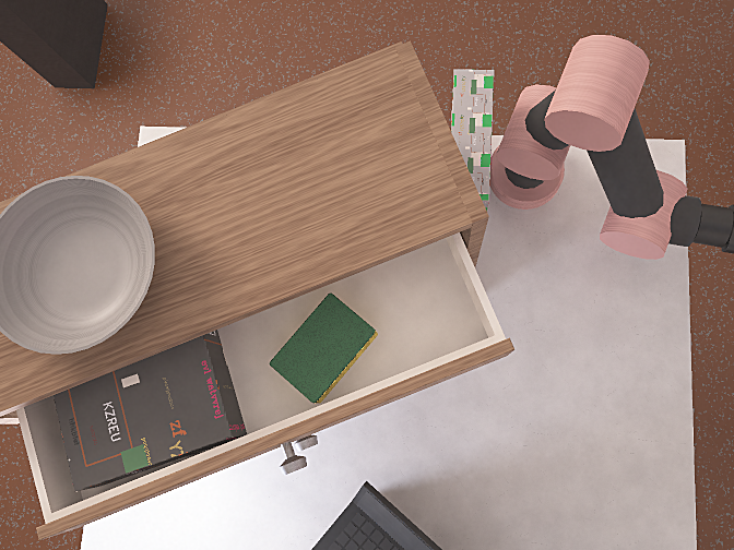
**I'm checking: the sponge @ (323, 348) further than 120cm from the camera? Write 1 for yes and 0 for no.**
0

**For the log: distance between the bowl @ (67, 264) and the sponge @ (323, 348)?**
26.1cm

**Give the depth of the bowl @ (67, 264) relative to the camera.**
65.0cm

**Checking: how far is point (318, 539) from my camera right now?**
105.2cm

**What's the depth to point (324, 466)?**
107.4cm

**how far is it point (422, 449) to point (318, 539)**
21.6cm

**Estimate the real-world distance between point (70, 435) and point (324, 466).**
49.4cm

